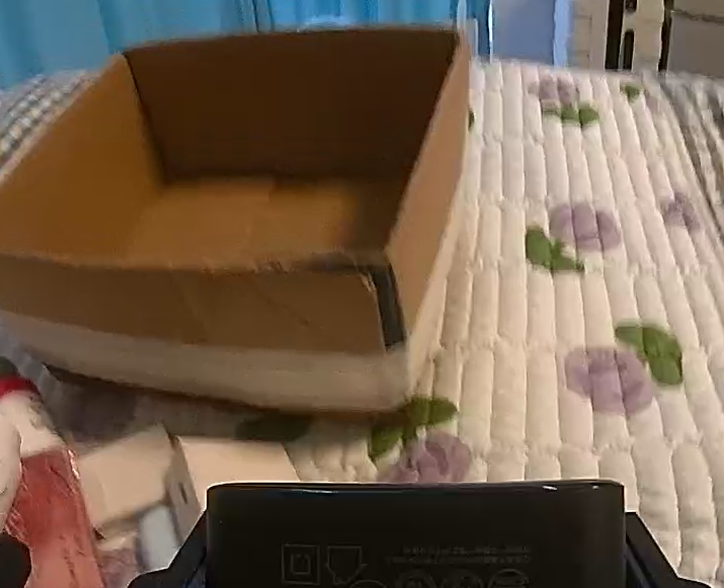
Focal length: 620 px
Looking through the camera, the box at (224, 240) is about 38.1 centimetres away.
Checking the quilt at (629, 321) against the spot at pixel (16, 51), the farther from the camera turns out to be the spot at pixel (16, 51).
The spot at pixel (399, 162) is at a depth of 38.6 centimetres.
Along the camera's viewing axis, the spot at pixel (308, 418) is 29.9 centimetres out.
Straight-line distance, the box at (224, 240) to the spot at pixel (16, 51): 120.0 centimetres.
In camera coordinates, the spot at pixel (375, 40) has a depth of 32.8 centimetres.
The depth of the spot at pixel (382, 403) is 26.1 centimetres.
